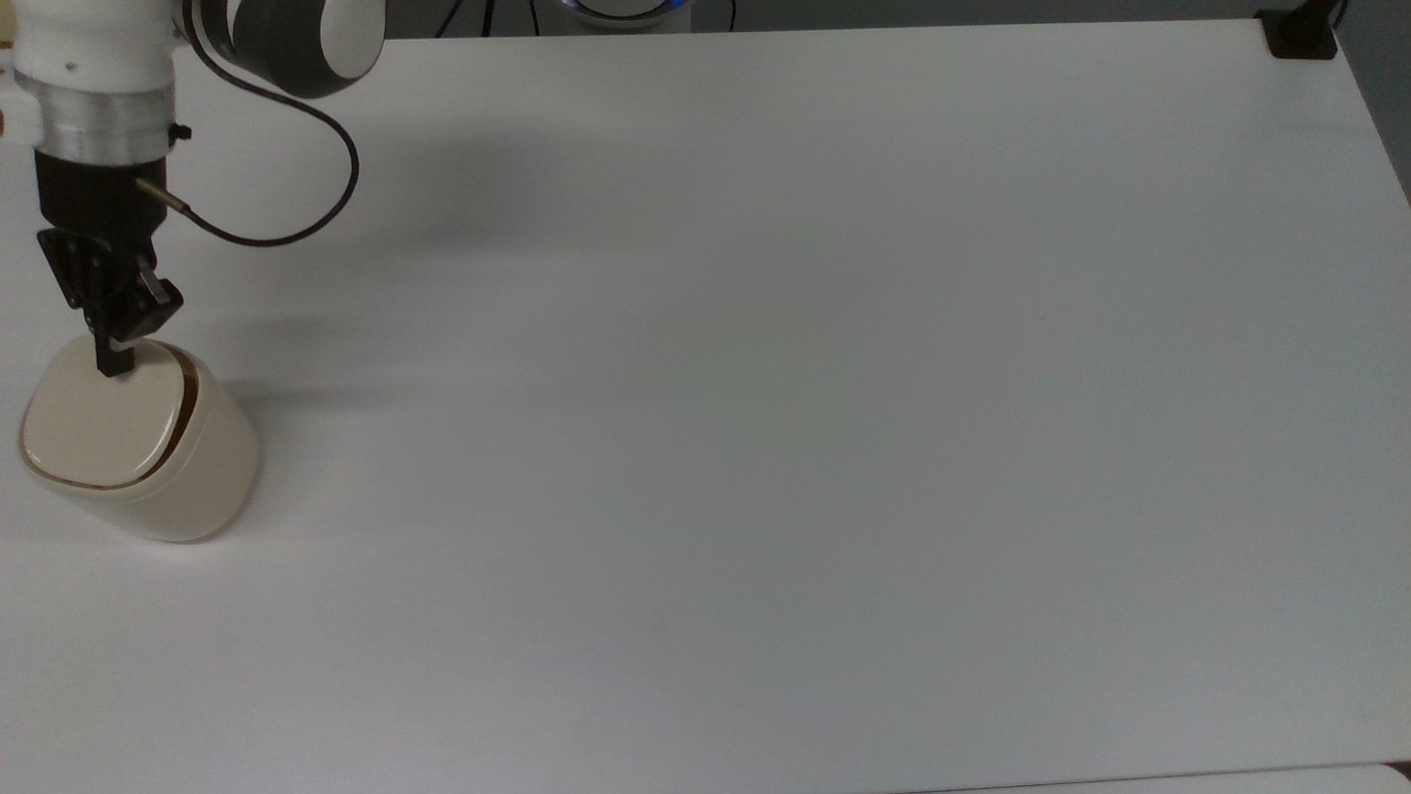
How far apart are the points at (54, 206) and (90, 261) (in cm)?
4.6
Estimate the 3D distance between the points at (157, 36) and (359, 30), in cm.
11.7
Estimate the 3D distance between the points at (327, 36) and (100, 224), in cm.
19.3
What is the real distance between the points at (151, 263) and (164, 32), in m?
0.15
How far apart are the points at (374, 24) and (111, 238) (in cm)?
22.1
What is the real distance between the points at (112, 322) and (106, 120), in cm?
16.3
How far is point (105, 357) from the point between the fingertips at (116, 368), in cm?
2.1
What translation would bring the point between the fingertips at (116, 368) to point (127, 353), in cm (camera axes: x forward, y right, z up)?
-1.6, 1.8, 1.1
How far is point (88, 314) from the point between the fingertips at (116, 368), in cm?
5.0
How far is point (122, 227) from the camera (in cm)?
64.1
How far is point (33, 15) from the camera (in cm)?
55.6
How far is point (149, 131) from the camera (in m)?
0.61
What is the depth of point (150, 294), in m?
0.67
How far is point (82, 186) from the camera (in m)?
0.62
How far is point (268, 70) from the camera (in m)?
0.62
